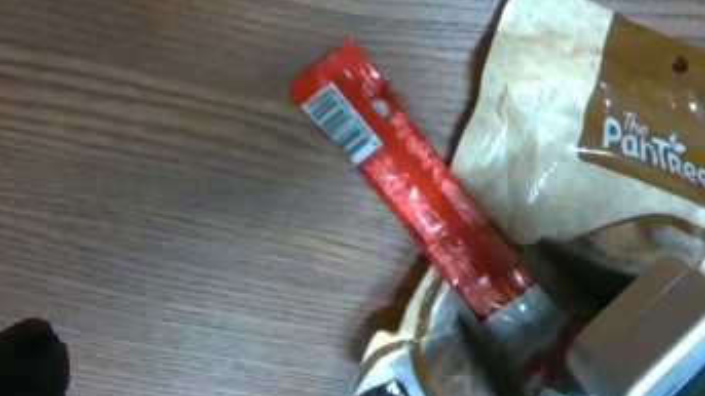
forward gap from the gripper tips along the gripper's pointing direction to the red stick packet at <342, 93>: 177 mm
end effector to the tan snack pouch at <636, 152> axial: 164 mm
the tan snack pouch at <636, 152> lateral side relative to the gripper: Right
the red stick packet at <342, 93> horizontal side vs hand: Left
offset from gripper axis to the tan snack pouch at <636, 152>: 90 mm right; 56 mm down
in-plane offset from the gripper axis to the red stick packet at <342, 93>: 28 mm left; 36 mm down
